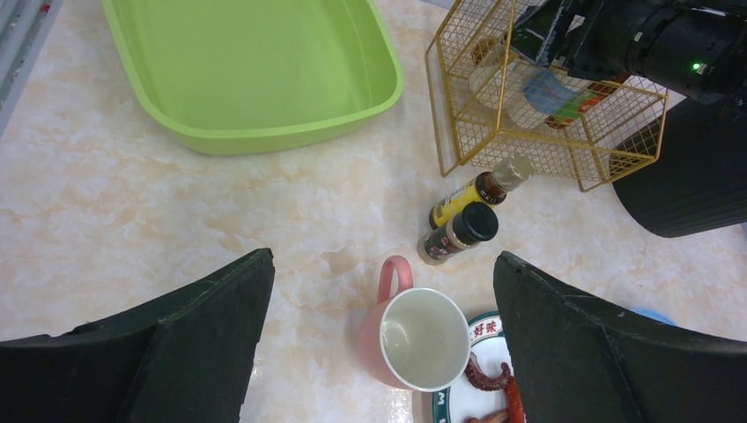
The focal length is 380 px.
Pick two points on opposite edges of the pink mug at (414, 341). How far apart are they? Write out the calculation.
Physical span ≈ 8.3 cm
Endpoints: (399, 387), (433, 290)
Span in pixels = √((433 - 399)² + (387 - 290)²) = 103 px
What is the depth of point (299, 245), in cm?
40.6
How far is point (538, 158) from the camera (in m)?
0.584
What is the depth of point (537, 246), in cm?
52.1
